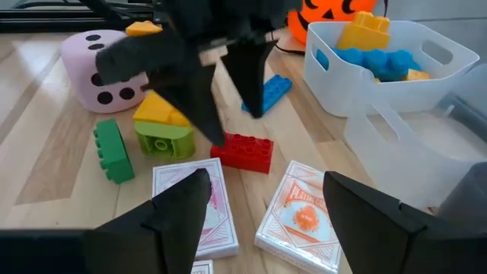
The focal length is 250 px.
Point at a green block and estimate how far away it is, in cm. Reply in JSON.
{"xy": [110, 151], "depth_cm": 23.5}
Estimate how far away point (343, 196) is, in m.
0.09
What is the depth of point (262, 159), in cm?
25.5
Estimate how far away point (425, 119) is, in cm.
34.3
